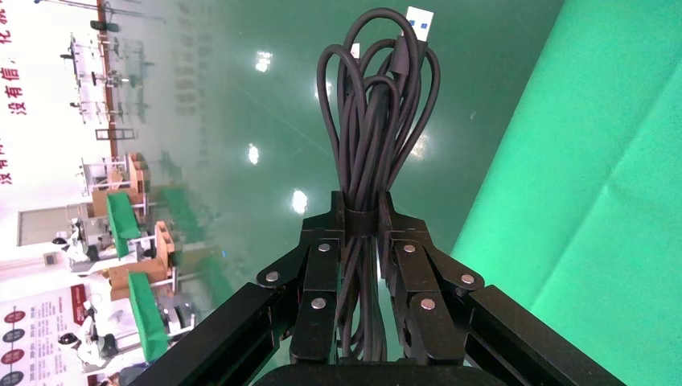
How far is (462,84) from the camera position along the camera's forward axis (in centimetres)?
39.5

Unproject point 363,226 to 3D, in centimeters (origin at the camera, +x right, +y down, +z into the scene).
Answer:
(0.9, 1.3, 15.7)

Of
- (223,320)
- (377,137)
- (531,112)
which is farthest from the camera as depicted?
(531,112)

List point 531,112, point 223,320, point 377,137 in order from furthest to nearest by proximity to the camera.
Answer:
point 531,112 > point 377,137 > point 223,320

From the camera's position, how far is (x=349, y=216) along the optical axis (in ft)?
0.52

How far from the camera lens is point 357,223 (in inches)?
6.19

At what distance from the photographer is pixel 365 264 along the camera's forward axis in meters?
0.16

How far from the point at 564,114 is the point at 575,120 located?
1.1 centimetres

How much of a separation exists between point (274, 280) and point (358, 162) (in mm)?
67

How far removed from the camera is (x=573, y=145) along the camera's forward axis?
323mm

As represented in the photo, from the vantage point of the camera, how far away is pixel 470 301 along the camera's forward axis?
101 millimetres

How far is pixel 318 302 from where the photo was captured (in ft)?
0.31

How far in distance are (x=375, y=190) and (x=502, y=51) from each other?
28.9 cm

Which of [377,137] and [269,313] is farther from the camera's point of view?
[377,137]

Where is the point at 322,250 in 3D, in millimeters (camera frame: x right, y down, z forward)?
(-7, 18, 120)

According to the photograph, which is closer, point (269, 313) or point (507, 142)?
point (269, 313)

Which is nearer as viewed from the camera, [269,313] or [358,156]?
[269,313]

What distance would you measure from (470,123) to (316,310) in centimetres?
35.7

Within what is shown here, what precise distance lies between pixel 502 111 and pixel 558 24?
8.9 centimetres

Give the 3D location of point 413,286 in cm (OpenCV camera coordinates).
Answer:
(2.1, 2.6, 10.2)

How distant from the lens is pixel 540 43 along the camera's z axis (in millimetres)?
331

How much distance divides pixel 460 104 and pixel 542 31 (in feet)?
0.34

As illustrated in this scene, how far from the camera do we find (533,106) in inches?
13.54
